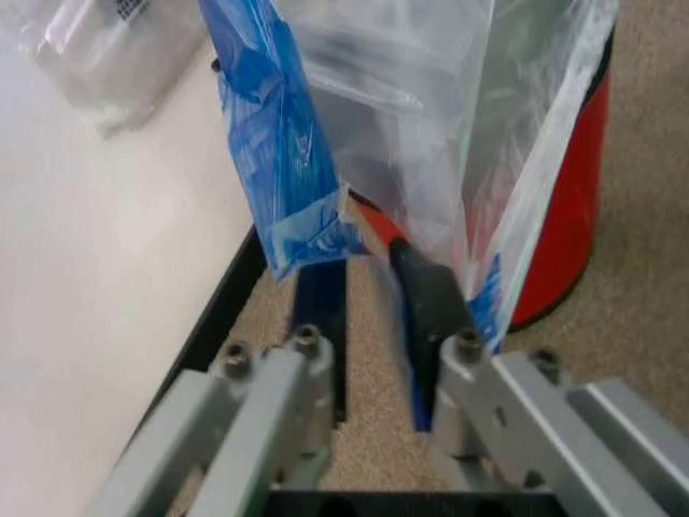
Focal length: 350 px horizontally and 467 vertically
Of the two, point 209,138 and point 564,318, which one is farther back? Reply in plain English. Point 209,138 is the farther one.
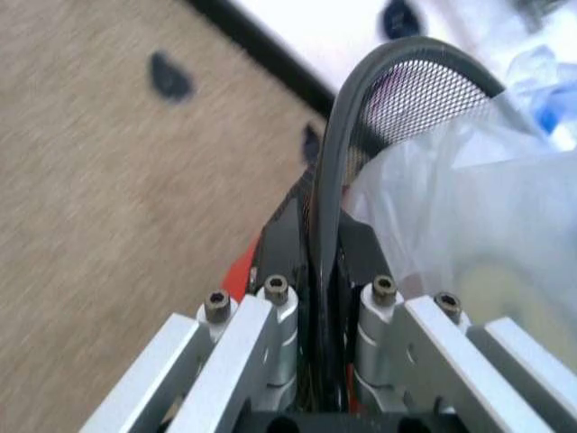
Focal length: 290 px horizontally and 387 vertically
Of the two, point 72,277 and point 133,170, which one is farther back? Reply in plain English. Point 133,170 is the farther one.
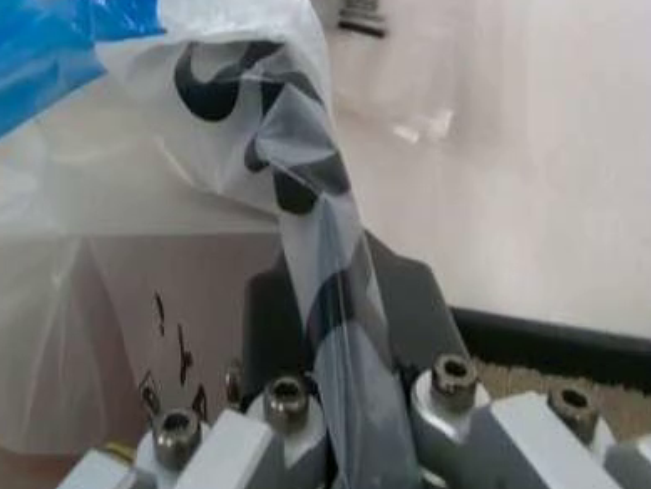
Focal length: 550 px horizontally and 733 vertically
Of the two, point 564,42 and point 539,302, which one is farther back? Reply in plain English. Point 539,302 is the farther one.
